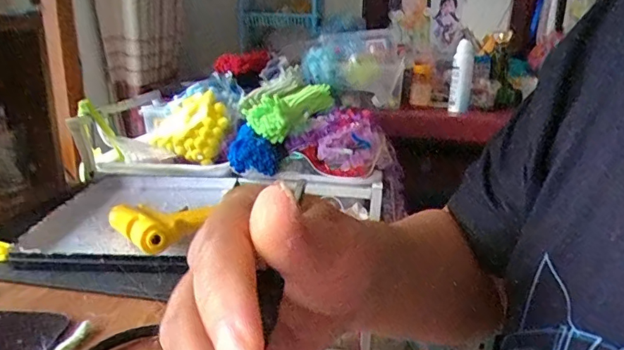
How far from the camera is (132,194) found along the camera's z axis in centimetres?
66.2

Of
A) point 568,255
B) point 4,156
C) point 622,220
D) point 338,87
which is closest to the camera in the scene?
point 622,220

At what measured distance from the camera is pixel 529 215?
0.266 metres

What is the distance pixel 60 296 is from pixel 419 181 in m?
0.829

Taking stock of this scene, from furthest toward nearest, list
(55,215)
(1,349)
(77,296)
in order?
(55,215), (77,296), (1,349)

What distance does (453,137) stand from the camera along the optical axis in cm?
112.8

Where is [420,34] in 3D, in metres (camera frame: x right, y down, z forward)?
(0.324, -0.419, 1.459)

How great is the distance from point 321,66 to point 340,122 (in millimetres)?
323

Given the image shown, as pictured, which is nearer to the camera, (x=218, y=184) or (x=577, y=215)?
(x=577, y=215)

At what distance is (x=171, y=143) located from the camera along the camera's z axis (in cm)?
80.6

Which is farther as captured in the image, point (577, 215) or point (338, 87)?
point (338, 87)

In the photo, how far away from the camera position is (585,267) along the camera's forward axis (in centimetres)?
21.7

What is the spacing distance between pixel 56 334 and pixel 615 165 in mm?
384

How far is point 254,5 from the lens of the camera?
5.105 ft

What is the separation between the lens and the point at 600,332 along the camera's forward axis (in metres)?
0.201

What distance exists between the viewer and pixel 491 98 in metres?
1.147

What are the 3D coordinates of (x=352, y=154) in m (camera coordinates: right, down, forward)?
(0.063, -0.031, 0.749)

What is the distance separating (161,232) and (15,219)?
260 millimetres

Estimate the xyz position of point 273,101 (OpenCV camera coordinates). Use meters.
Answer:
(-0.060, -0.115, 0.760)

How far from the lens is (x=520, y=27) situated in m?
1.329

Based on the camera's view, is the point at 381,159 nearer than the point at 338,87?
Yes

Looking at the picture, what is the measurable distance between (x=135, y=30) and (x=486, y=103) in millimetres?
805

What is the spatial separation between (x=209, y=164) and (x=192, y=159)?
33mm
